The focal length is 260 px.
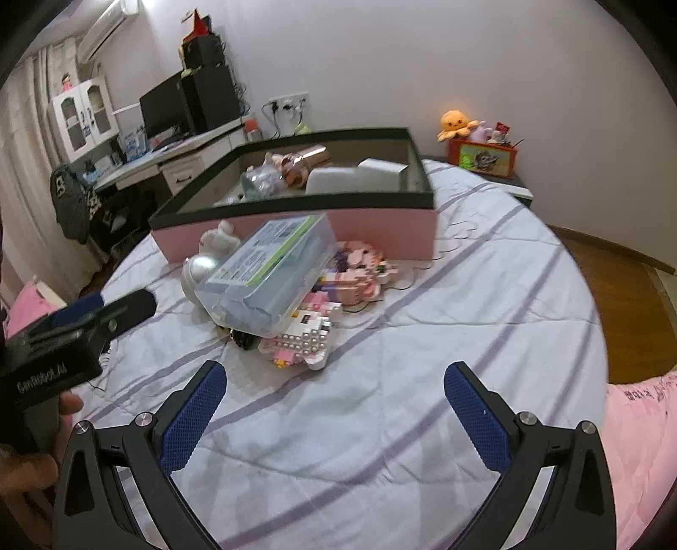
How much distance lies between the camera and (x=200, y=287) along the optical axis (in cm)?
14.7

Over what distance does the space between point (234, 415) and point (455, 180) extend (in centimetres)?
35.1

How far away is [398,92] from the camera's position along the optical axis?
1.016 meters

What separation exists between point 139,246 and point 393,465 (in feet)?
1.346

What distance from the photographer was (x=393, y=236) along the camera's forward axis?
0.193 m

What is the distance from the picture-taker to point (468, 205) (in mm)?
251

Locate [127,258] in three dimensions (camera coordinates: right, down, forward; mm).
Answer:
(-299, -46, 291)

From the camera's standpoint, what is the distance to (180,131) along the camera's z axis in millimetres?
1309

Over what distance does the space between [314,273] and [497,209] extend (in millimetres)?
226

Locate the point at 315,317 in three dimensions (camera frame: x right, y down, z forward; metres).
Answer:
(-0.011, 0.016, 0.152)

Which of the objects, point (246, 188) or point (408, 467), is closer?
point (408, 467)

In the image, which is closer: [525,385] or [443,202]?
[525,385]

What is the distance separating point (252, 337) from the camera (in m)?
0.173

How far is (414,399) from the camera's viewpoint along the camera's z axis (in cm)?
12.8

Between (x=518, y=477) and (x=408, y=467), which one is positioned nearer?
(x=518, y=477)

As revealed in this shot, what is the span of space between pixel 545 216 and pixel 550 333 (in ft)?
5.472

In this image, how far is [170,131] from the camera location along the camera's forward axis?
1.340 m

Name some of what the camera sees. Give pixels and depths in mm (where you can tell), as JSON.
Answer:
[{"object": "pink brick-built toys", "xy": [338, 288], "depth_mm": 173}, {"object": "clear plastic case", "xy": [271, 270]}, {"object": "pink box", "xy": [395, 236], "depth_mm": 193}]
